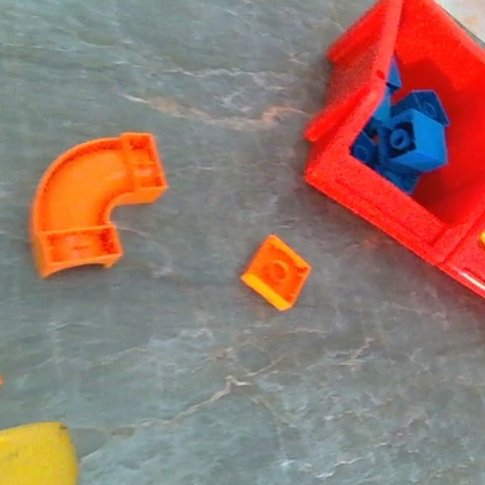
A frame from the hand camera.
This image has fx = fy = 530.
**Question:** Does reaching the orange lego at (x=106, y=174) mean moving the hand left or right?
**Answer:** left

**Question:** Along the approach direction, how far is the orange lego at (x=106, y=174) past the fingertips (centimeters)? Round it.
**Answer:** 18 cm

